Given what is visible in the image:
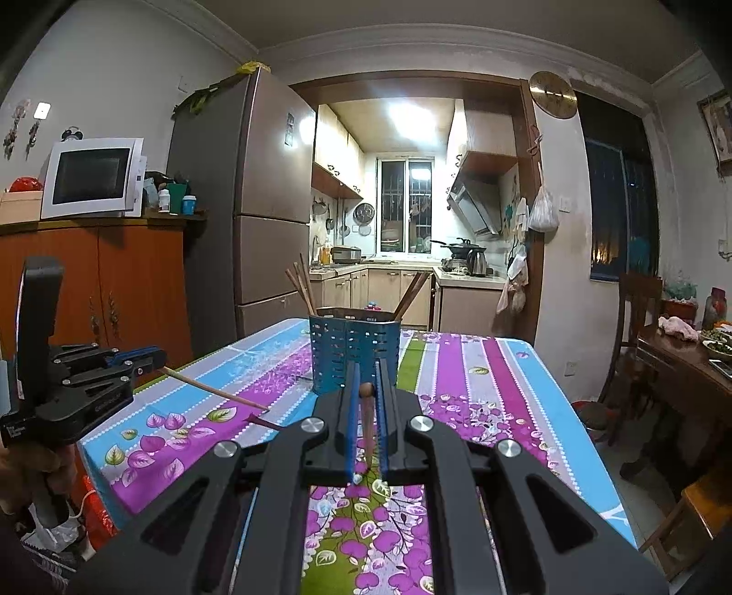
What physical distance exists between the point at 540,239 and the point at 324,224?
97.31 inches

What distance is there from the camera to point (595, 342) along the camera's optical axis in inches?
53.22

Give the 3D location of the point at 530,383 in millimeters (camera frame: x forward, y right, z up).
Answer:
(483, 329, -163)

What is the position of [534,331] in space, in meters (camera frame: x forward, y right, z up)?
(1.432, 0.974, -0.168)

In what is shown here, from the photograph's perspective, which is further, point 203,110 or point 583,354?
point 583,354

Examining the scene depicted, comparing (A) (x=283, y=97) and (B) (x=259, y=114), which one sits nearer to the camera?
(B) (x=259, y=114)

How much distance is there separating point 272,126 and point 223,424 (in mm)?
1193

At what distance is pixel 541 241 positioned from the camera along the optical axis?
52.75 inches

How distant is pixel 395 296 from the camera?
3304mm

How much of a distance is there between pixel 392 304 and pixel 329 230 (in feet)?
3.94

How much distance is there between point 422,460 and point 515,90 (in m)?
2.04

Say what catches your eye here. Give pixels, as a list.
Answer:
- microwave [91,177]
- wooden chair [635,315]
- chopstick [215,390]

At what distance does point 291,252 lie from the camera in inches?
52.27

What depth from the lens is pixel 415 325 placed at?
3335 millimetres

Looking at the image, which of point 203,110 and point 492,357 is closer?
point 492,357

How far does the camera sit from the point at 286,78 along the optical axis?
4.724 feet

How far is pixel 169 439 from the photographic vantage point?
289mm

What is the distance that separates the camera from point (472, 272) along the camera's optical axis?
6.866ft
